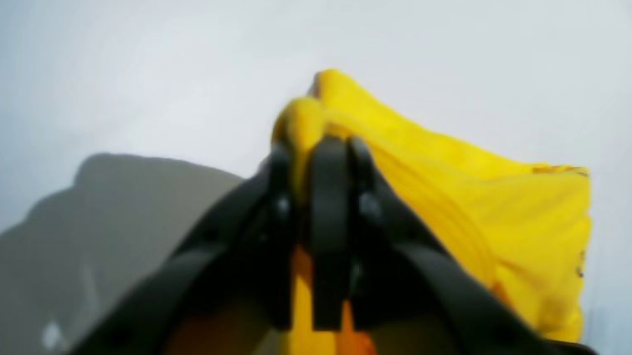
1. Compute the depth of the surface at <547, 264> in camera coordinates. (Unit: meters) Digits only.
0.291
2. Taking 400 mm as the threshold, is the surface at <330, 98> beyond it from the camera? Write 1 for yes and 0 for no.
0
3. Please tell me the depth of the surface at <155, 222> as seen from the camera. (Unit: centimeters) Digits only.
16.6
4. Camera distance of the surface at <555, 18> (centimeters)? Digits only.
29.9
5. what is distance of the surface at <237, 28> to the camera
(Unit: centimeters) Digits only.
18.2
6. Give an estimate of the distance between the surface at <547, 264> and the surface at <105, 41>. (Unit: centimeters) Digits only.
27.9
